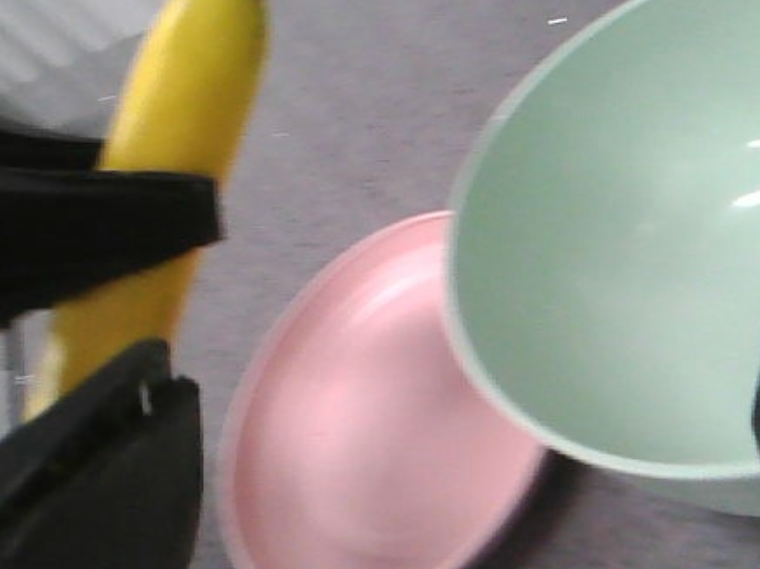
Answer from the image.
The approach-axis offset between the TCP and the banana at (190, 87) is 15.8 centimetres.
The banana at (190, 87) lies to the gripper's left.
